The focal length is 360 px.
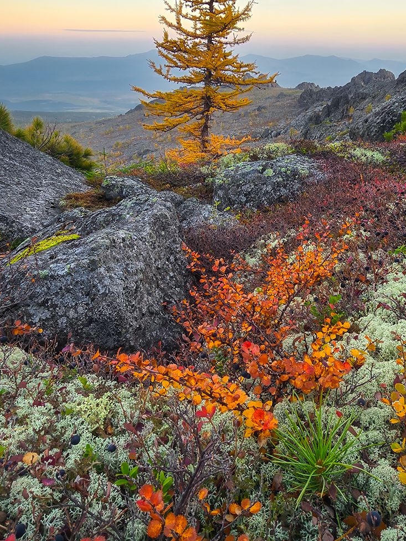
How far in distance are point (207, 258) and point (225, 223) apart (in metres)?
1.94

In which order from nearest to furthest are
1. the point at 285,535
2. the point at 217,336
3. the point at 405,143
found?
the point at 285,535
the point at 217,336
the point at 405,143

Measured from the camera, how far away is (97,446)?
2787 millimetres

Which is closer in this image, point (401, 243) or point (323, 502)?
point (323, 502)

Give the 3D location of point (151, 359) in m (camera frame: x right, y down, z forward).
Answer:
(-0.50, 0.89, 3.92)

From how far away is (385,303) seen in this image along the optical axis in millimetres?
3935

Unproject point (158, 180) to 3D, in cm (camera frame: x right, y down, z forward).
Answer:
(-152, -323, 1253)

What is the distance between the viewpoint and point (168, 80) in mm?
19919

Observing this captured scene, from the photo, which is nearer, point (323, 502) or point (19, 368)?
point (323, 502)

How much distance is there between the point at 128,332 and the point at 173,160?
60.8 feet

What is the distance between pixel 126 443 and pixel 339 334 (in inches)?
86.9

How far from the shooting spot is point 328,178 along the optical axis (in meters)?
9.42

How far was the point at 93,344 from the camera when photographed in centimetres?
480

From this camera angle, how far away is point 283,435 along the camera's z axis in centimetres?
260

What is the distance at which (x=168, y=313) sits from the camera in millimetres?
5712

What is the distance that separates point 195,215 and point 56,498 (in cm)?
766

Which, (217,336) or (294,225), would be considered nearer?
(217,336)

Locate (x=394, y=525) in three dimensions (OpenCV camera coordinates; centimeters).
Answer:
(104, 136, 199)

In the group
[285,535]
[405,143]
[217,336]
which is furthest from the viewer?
[405,143]

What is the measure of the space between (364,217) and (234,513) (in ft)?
17.8

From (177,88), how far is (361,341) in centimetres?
2266

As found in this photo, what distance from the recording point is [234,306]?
4.70 m

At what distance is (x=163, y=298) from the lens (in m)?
5.80
